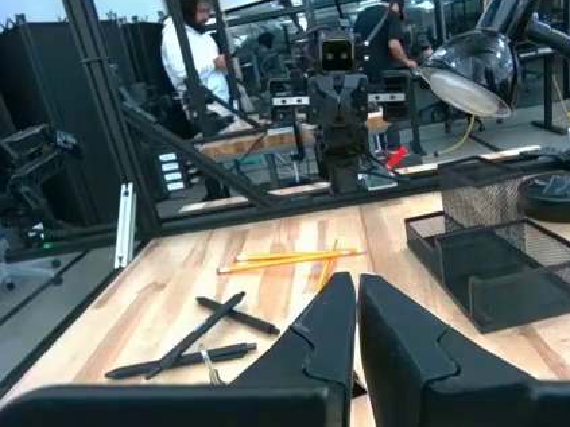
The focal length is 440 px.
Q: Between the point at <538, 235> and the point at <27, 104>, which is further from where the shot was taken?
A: The more distant is the point at <27, 104>.
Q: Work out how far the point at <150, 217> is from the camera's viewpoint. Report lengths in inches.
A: Around 31.1 inches.
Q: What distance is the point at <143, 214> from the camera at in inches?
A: It's roughly 31.0 inches from the lens.
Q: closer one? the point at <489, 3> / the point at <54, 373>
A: The point at <54, 373>, it seems.
